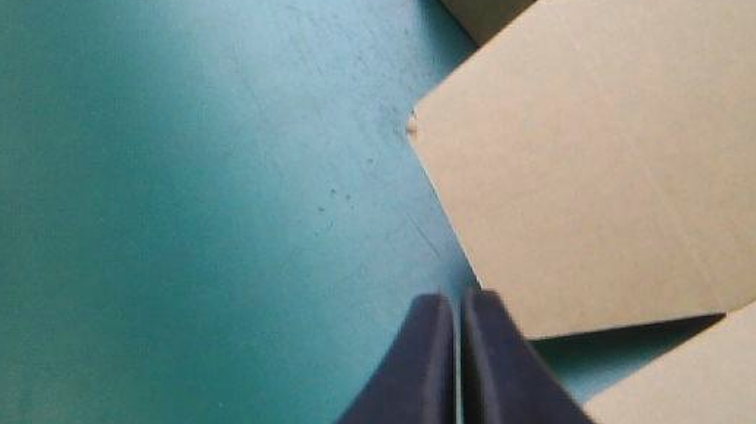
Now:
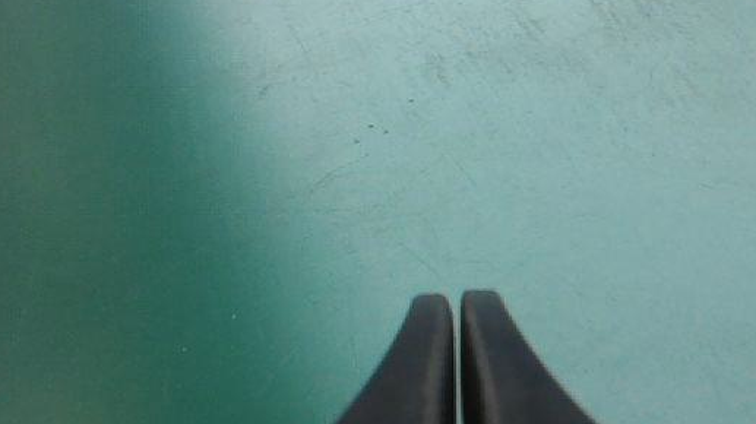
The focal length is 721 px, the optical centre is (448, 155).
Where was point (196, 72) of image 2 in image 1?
[159, 139]
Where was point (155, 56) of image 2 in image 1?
[116, 122]
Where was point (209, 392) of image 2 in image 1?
out of view
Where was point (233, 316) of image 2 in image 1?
[224, 404]
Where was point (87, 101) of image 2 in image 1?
[55, 179]
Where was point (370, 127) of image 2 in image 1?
[333, 193]
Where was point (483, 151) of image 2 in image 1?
[440, 213]
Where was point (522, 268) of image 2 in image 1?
hidden
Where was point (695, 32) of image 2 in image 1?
hidden
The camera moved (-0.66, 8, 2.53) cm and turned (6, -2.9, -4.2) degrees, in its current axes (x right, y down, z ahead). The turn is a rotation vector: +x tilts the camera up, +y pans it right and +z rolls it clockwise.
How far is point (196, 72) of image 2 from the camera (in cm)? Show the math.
In image 1: (159, 139)
Lens distortion: small
With the camera's turn undone = (159, 139) rotated by (-6, 2.9, 4.2) degrees = (199, 195)
Parallax in y = 195 − 72 = 123 px
Pixels from centre = 195 − 155 = 40 px
Depth = (focal length × move down − pixels from centre × move ahead) / parallax = (721 × 8 − 40 × 2.53) / 123 = (5768 − 101.2) / 123 = 5666.8 / 123 = 46.1 cm
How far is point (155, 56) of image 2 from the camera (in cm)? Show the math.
In image 1: (116, 122)
Lens distortion: small
With the camera's turn undone = (116, 122) rotated by (-6, 2.9, 4.2) degrees = (160, 175)
Parallax in y = 175 − 56 = 119 px
Pixels from centre = 175 − 155 = 20 px
Depth = (focal length × move down − pixels from centre × move ahead) / parallax = (721 × 8 − 20 × 2.53) / 119 = (5768 − 50.6) / 119 = 5717.4 / 119 = 48.0 cm
